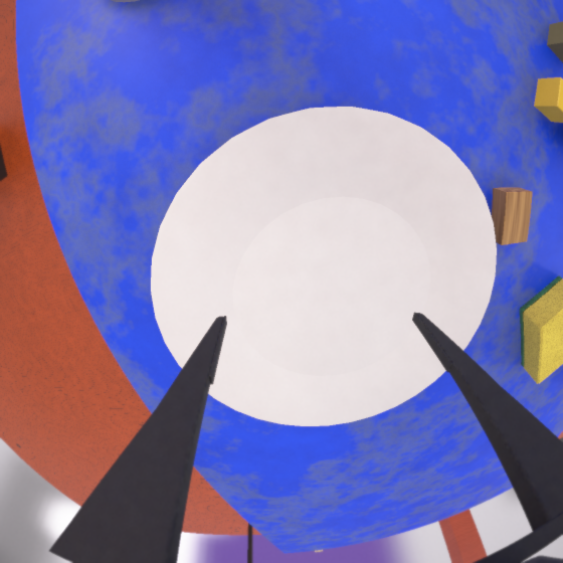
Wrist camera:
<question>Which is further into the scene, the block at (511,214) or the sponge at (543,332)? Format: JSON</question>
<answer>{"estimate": "sponge"}</answer>
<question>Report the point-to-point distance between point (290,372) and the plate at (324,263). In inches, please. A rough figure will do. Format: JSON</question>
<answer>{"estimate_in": 4}</answer>
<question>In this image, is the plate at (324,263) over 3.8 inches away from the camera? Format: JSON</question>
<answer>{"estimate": true}</answer>
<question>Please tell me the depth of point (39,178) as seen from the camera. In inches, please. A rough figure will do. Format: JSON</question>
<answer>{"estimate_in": 6}</answer>
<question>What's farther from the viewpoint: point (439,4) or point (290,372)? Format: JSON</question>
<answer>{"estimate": "point (290,372)"}</answer>
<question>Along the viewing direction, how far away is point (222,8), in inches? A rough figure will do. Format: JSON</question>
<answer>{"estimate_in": 5}</answer>
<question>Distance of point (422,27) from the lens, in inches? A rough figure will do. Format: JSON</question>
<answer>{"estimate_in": 5}</answer>
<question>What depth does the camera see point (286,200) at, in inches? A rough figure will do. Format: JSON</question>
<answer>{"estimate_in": 7}</answer>
